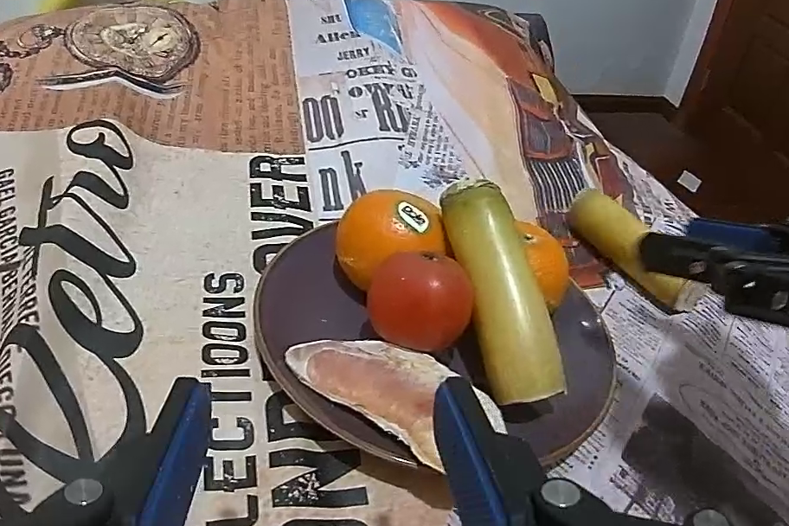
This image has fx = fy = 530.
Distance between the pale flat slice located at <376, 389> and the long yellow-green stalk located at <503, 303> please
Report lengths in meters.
0.071

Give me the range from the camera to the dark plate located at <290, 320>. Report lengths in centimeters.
26.6

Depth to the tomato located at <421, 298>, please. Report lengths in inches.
9.1

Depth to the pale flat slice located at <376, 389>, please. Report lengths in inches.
8.7

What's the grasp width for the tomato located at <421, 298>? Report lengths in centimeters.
4.9

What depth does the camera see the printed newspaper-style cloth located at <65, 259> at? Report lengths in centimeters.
26.8

